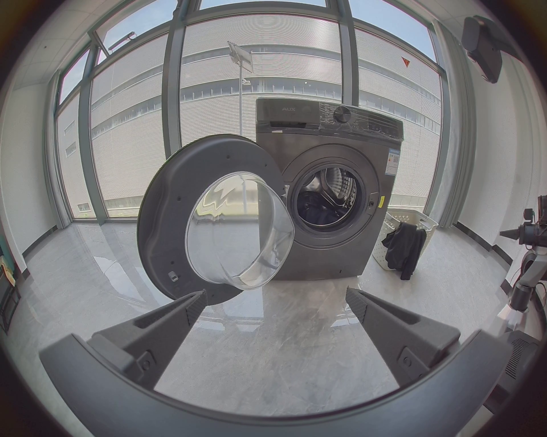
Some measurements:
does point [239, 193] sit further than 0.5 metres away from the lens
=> no
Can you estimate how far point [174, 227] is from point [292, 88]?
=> 1.308 metres
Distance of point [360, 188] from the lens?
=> 0.553 metres
